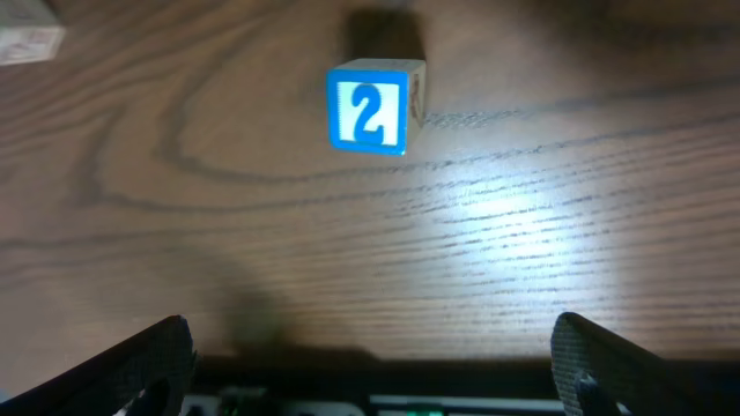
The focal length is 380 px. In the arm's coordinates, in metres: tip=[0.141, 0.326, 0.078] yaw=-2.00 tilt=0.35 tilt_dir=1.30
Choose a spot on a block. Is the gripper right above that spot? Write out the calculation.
Block: at (374, 86)
Going straight down, the gripper lands at: (436, 194)
Offset right in the image ≈ -0.020 m
Offset up in the image ≈ 0.053 m
Image right, in the arm's axes = (cos(yaw), sin(yaw)) = (cos(-2.00), sin(-2.00)) = (-0.416, -0.909)
Image up, in the arm's axes = (-sin(yaw), cos(yaw)) = (0.909, -0.416)
Move = offset right × image right + offset up × image up = -0.020 × (-0.416, -0.909) + 0.053 × (0.909, -0.416) = (0.056, -0.004) m
Target = tip + move = (0.141, 0.326) + (0.056, -0.004) = (0.197, 0.322) m
Length of the move = √(0.056² + (-0.004)²) = 0.056 m
Lined up (within 0.02 m)? 0.056 ≥ 0.02, so no
